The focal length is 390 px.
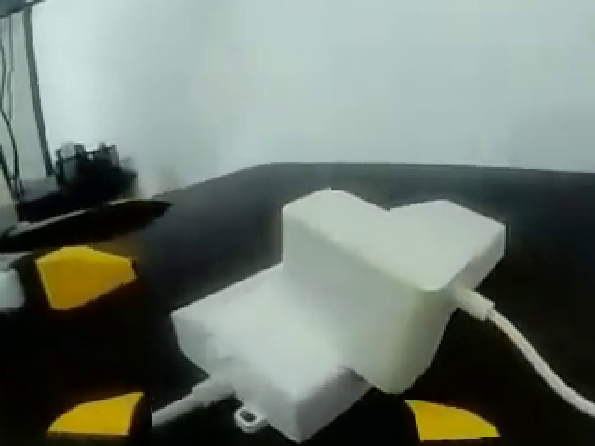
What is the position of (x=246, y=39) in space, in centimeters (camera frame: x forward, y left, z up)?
(81.6, 11.1, 41.3)

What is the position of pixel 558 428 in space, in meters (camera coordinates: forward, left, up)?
(0.108, -0.099, -0.076)

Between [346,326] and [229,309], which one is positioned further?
[229,309]

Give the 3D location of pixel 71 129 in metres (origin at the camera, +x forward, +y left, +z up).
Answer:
(1.708, 1.124, 0.476)

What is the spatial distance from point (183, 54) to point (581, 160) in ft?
3.154

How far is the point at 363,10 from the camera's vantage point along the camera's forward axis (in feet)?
2.035

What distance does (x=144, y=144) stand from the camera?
4.086 feet

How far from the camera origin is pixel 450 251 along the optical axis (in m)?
0.116

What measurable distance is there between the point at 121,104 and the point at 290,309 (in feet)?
4.479

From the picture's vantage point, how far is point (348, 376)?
0.137 meters

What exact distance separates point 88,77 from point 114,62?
0.944ft

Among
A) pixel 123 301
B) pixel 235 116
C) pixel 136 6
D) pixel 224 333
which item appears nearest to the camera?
pixel 224 333

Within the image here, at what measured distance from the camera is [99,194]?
126.9cm

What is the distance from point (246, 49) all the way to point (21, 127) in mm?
2049

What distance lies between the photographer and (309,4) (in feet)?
2.249

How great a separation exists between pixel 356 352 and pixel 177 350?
11.7 cm

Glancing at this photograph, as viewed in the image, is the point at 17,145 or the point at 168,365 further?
the point at 17,145

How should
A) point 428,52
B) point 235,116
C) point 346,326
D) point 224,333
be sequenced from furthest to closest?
point 235,116 → point 428,52 → point 224,333 → point 346,326

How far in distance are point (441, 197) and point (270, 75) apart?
0.526 metres

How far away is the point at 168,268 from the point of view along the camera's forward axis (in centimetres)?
32.9

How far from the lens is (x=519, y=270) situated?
233 millimetres

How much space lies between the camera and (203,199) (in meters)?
0.596

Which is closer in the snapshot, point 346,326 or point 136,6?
point 346,326
